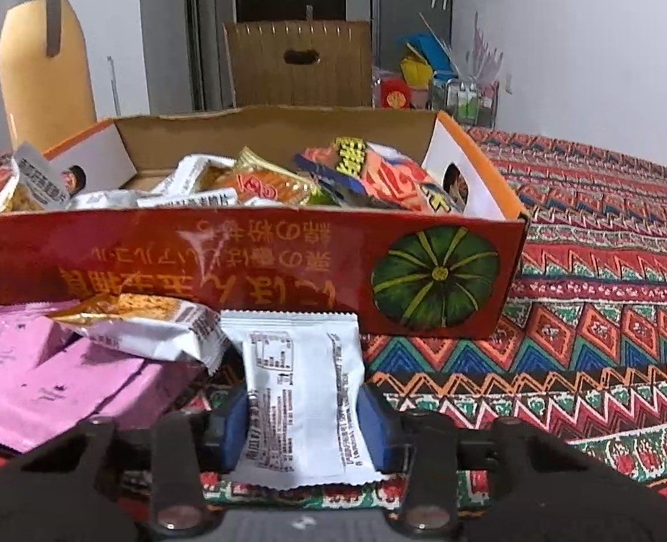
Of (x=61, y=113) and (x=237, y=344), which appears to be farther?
(x=61, y=113)

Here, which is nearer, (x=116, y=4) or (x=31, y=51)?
(x=31, y=51)

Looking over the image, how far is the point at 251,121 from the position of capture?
14.50 inches

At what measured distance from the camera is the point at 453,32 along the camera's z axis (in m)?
2.43

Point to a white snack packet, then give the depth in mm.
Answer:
(299, 395), 138 mm

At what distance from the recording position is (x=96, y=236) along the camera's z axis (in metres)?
0.18

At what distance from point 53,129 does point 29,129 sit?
3.6 centimetres

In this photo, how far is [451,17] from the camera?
243.9cm

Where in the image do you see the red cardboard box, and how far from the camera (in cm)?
(247,270), 19.0 cm

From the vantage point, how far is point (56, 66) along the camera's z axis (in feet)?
1.38

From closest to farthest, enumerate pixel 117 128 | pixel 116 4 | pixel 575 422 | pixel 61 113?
pixel 575 422 → pixel 117 128 → pixel 61 113 → pixel 116 4

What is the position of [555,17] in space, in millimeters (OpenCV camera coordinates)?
(772, -873, 1113)

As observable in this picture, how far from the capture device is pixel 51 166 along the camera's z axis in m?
0.28

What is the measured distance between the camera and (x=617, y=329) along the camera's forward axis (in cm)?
21.5

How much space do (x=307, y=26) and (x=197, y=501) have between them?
1.18m

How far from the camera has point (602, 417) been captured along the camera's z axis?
0.531 ft

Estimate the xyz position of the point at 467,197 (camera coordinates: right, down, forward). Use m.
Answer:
(0.084, -0.046, 0.253)

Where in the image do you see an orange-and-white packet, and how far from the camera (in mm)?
(145, 321), 153 mm

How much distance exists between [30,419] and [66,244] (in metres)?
0.10

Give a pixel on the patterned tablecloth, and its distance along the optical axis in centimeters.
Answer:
[617,338], 20.8 centimeters

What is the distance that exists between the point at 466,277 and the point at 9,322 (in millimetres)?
235
